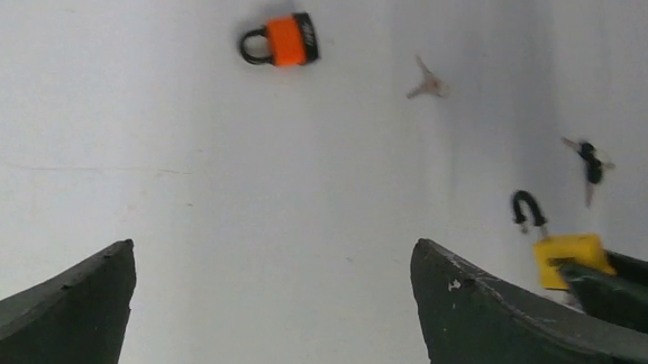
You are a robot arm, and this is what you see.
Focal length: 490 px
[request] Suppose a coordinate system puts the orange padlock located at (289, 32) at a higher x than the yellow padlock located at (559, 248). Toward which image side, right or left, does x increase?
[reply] left
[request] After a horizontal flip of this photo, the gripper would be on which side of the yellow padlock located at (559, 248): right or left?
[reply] right
